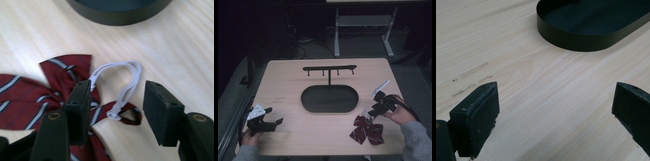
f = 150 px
Prompt: What distance is there between the spot at (78, 130) and the spot at (151, 47) (m)? Round it.
Response: approx 0.12 metres

Prompt: Camera-to-spot at (117, 23) range (m)? Round it.
Response: I'd say 0.16 metres.

Prompt: What's the distance from my viewpoint to the spot at (78, 8) (m)? Round it.
Response: Its depth is about 0.15 metres.

Prompt: Distance, the spot at (195, 63) to the spot at (148, 33) (m)? Round it.
Response: Just about 0.06 metres.

